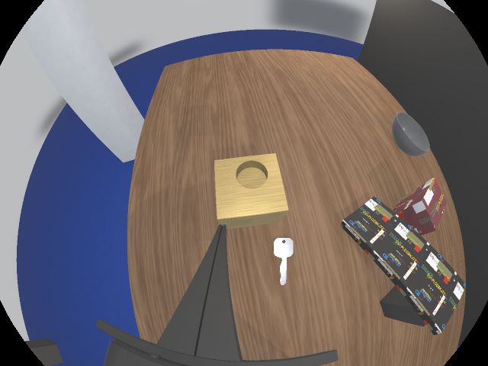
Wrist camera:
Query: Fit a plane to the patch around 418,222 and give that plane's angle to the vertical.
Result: 0°
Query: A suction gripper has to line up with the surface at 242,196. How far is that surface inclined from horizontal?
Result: 0°
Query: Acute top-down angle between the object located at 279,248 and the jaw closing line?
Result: 87°
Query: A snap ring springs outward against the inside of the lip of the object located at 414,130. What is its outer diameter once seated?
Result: 9.9 cm
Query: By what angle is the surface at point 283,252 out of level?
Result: 0°
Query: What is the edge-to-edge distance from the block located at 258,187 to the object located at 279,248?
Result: 1.9 cm
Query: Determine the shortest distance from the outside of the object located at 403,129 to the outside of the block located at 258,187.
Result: 27.0 cm
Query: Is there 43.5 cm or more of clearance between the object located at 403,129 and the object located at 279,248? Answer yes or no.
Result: no
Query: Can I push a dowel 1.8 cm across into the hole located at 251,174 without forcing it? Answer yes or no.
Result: yes
